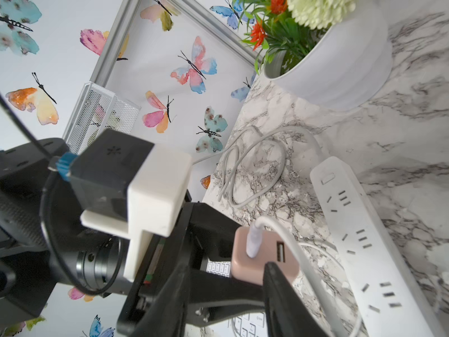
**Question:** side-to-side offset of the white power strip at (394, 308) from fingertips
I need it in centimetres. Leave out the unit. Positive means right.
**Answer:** 12.9

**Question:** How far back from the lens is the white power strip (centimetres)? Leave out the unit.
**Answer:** 14.0

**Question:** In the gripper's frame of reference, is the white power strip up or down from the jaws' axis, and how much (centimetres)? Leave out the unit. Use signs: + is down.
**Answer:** 6.2

